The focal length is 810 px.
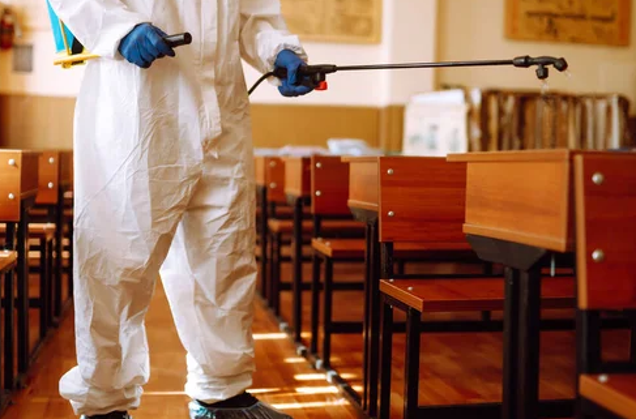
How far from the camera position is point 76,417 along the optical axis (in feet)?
7.31

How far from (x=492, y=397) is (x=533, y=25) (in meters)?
4.61

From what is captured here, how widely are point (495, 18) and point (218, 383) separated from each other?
16.5 feet

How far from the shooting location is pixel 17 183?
7.71 feet

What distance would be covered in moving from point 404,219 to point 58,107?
4511 millimetres

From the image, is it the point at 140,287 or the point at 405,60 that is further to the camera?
the point at 405,60

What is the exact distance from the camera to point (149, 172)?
1842mm

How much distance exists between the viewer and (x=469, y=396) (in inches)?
99.5

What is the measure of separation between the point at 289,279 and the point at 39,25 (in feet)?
8.63

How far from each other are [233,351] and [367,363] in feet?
1.39

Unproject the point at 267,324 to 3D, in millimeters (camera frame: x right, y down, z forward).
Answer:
(-224, 505, 3572)

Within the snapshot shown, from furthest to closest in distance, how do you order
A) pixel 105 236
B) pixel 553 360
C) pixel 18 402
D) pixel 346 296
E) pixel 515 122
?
pixel 515 122 → pixel 346 296 → pixel 553 360 → pixel 18 402 → pixel 105 236

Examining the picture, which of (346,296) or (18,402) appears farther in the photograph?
(346,296)

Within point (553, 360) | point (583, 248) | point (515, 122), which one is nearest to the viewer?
point (583, 248)

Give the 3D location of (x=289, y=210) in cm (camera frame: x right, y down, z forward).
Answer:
(-18, 1, 510)

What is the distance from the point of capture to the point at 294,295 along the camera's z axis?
3.34 m

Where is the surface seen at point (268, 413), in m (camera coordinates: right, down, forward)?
(-0.13, 0.53, 2.12)

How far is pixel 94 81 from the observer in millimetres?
1869

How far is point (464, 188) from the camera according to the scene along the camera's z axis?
2065 millimetres

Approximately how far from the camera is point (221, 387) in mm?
2104

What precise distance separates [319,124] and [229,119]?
4.32 m

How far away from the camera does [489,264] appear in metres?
3.42

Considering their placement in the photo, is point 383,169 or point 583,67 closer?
point 383,169
